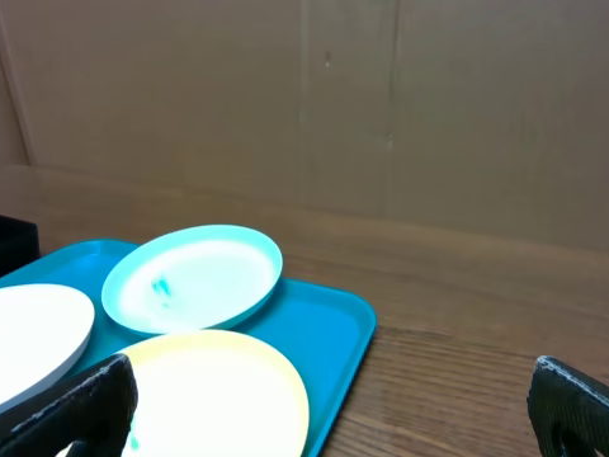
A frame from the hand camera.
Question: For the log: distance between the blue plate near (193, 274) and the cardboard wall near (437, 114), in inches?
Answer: around 14.9 in

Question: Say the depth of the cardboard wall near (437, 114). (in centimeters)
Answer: around 55.3 cm

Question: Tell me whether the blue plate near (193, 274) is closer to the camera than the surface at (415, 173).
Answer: yes

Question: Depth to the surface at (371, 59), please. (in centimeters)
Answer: around 56.5 cm

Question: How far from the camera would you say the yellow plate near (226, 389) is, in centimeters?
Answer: around 33.3 cm

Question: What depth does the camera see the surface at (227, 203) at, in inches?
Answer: around 28.1 in

